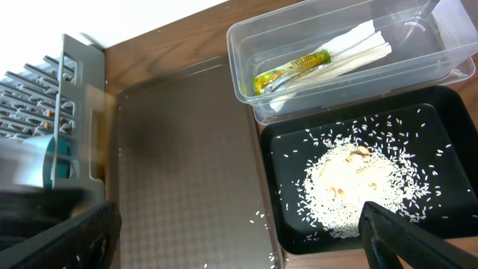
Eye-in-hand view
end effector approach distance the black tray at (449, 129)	238 millimeters
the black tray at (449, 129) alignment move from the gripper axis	right: 295 millimeters and down: 64 millimeters
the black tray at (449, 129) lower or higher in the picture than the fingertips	higher
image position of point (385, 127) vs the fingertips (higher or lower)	higher
